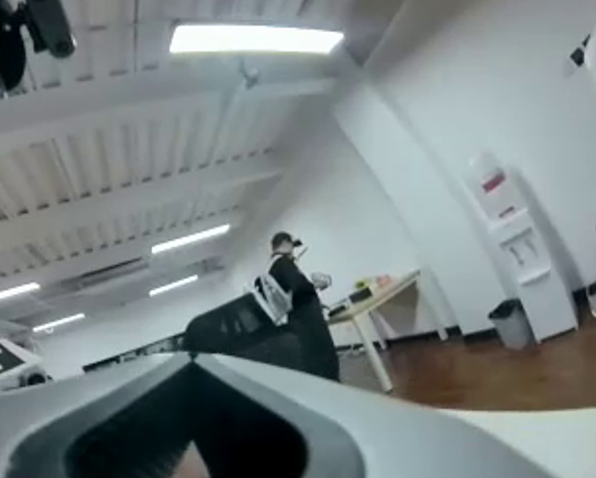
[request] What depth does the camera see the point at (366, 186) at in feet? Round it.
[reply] 11 ft
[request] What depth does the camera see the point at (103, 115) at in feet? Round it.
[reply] 5 ft
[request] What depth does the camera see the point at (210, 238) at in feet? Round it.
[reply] 17 ft
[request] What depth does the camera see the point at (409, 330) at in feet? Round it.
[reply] 11 ft
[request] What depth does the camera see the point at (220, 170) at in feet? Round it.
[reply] 12 ft
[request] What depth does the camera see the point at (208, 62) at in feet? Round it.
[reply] 7 ft
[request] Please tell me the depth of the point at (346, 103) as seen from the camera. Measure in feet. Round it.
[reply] 10 ft
